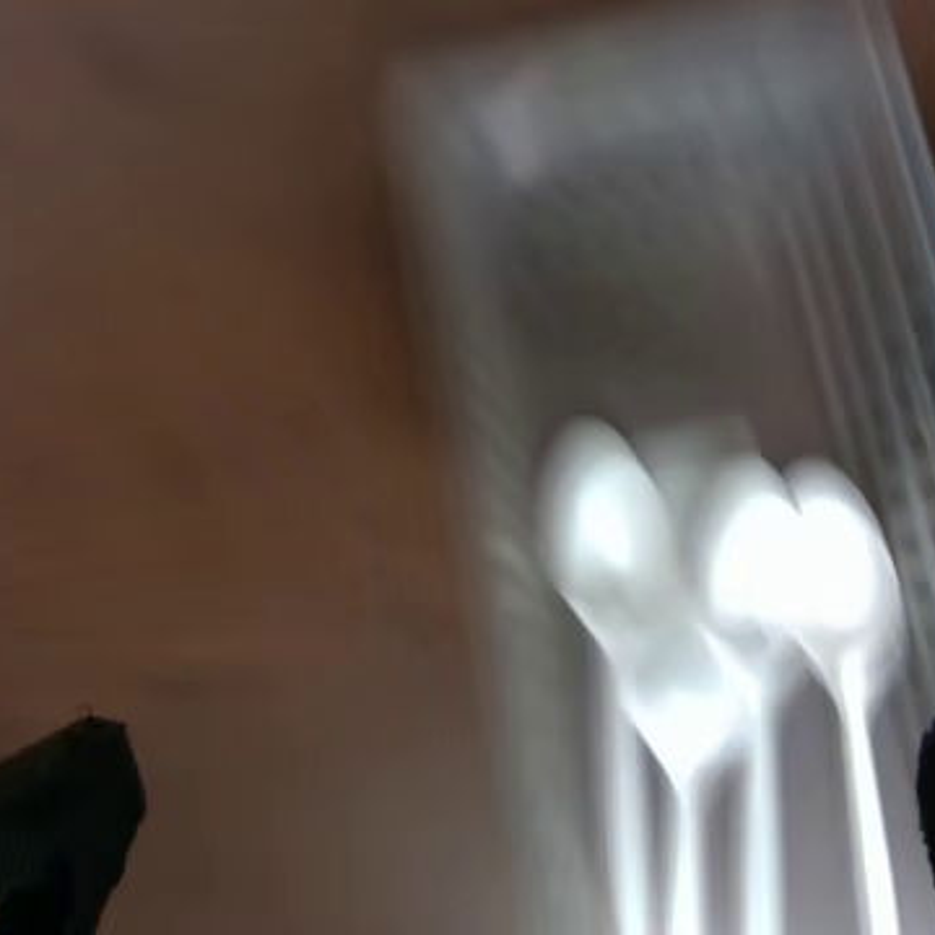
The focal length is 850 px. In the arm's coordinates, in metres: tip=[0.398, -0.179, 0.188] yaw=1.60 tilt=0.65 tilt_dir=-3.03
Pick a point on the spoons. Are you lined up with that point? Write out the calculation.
Spoons: pixel (720, 585)
Going straight down, the gripper lands at: (549, 678)
Gap right in the image ≈ 0.058 m
Gap up in the image ≈ 0.031 m
Image right, in the arm's axes = (cos(yaw), sin(yaw)) = (cos(1.60), sin(1.60)) = (-0.029, 1.000)
Image up, in the arm's axes = (-sin(yaw), cos(yaw)) = (-1.000, -0.029)
Move = gap right × image right + gap up × image up = 0.058 × (-0.029, 1.000) + 0.031 × (-1.000, -0.029) = (-0.033, 0.057) m
New position = tip + move = (0.398, -0.179) + (-0.033, 0.057) = (0.365, -0.122) m
Distance to move = √((-0.033)² + 0.057²) = 0.066 m
Lined up (within 0.02 m)? 0.066 ≥ 0.02, so no
